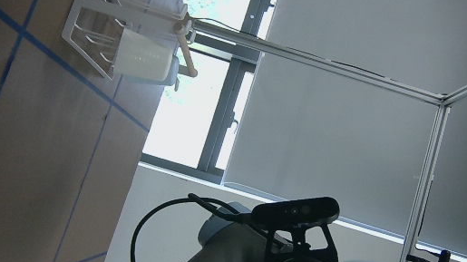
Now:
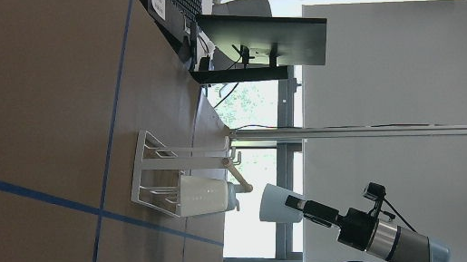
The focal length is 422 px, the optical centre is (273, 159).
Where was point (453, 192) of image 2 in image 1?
[380, 155]
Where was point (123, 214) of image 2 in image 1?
[49, 47]
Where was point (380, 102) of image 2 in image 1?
[344, 49]
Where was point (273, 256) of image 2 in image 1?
[195, 165]
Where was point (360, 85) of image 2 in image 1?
[331, 25]
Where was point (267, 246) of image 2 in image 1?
[192, 154]
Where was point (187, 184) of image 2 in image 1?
[129, 39]
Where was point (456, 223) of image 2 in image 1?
[373, 183]
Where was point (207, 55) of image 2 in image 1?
out of view
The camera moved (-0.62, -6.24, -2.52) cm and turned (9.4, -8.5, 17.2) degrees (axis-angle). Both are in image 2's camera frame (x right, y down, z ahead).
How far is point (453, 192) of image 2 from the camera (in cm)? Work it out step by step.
Match in image 1: (380, 155)
Lens distortion: small
Without the rotation = (380, 155) rotated by (-9.4, 8.5, -17.2) degrees = (454, 182)
Disparity in y = 182 - 192 = -10 px
Pixels from centre = 182 - 159 = 23 px
Depth = (focal length * move down - pixels from centre * move ahead) / disparity = (422 * (-6.24) - 23 * (-2.52)) / (-10) = (-2633.28 - (-57.96)) / (-10) = -2575.32 / (-10) = 257.5 cm
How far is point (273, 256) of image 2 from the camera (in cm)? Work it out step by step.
Match in image 1: (195, 165)
Lens distortion: small
Without the rotation = (195, 165) rotated by (-9.4, 8.5, -17.2) degrees = (272, 247)
Disparity in y = 247 - 256 = -9 px, too small to triangulate
Depth: about 275.5 cm
